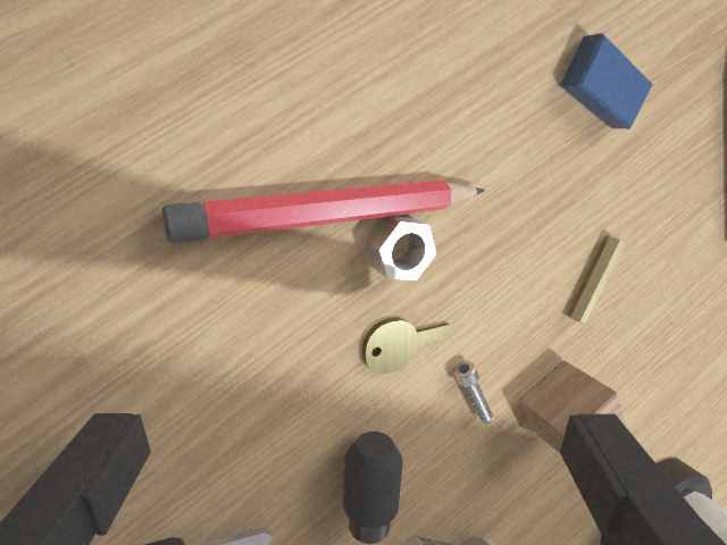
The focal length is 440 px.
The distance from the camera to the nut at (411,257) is 5.9 inches.
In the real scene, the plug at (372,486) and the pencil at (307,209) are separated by 4.0 inches, point to point.
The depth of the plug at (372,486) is 6.1 inches.
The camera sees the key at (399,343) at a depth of 6.4 inches.
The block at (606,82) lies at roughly 6.1 inches from the camera.
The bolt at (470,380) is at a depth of 7.0 inches.
